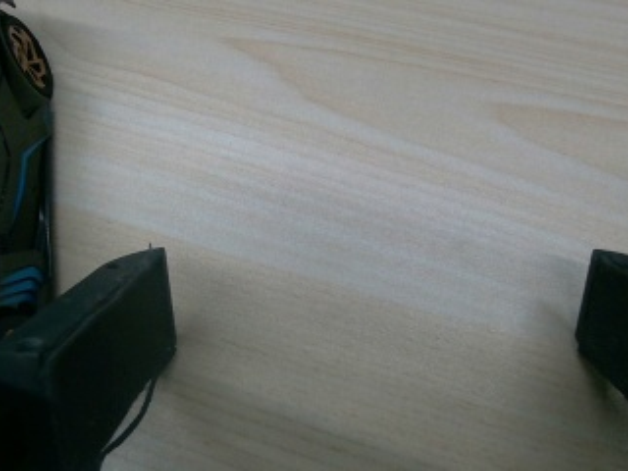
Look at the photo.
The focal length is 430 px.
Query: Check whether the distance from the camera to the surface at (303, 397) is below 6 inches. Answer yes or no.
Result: yes
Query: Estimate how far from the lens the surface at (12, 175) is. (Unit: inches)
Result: 4.0 inches
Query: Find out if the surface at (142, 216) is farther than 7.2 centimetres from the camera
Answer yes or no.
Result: yes
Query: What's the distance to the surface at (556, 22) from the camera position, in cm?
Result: 13.8 centimetres
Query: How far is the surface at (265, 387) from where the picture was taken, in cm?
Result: 9.5 centimetres
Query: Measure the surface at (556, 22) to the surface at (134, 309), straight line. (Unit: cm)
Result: 15.4 centimetres
